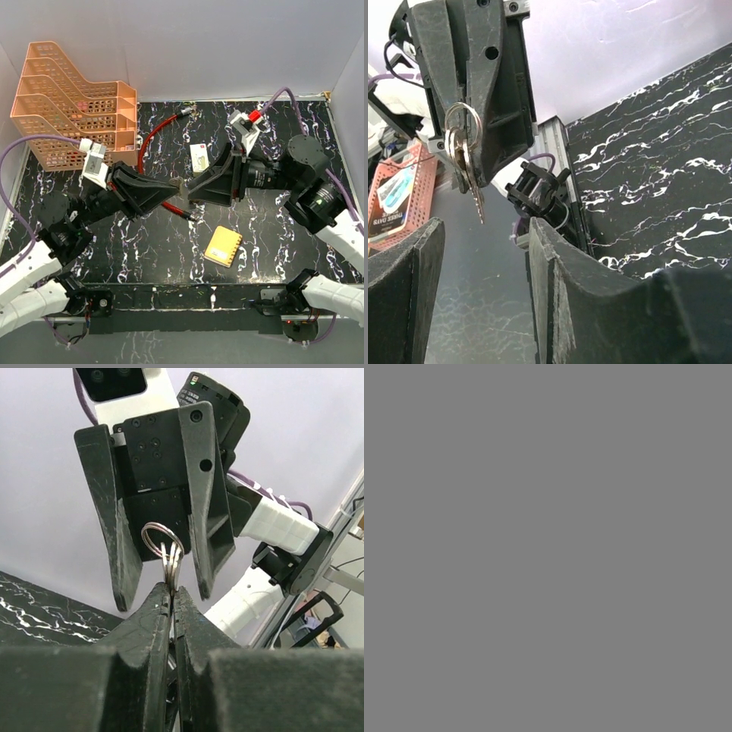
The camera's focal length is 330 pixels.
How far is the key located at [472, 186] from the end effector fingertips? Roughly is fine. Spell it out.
Two centimetres.
